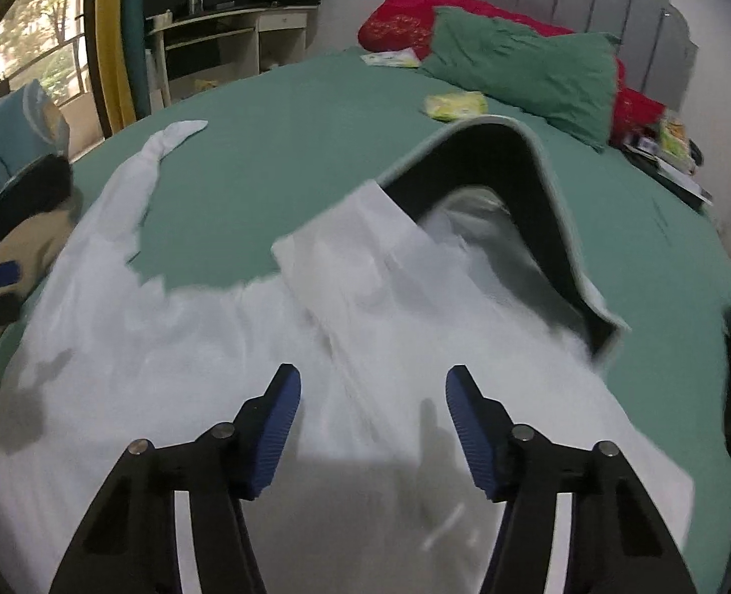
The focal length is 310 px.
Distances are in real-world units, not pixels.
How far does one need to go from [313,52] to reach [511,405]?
204.8cm

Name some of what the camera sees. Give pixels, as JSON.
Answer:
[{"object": "daylit window", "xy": [31, 38]}]

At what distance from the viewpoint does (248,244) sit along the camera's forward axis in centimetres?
23.5

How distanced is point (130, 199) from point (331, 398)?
0.31 metres

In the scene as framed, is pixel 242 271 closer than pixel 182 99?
Yes

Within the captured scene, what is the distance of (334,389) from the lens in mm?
167

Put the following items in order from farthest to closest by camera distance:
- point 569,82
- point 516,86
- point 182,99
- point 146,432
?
1. point 182,99
2. point 516,86
3. point 569,82
4. point 146,432

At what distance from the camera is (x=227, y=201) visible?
0.890ft

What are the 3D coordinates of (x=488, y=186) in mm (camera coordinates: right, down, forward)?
(101, -91, 229)

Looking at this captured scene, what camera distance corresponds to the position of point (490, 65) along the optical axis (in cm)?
63.0

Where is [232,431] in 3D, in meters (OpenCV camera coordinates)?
(-0.038, 0.038, 0.075)

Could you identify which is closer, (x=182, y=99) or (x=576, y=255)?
(x=576, y=255)

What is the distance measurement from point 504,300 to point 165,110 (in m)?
0.75

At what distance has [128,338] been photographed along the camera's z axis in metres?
0.17

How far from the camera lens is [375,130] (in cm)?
39.8

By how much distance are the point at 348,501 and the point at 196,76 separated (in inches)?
72.87

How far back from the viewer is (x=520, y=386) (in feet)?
0.54

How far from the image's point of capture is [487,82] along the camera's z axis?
25.62 inches
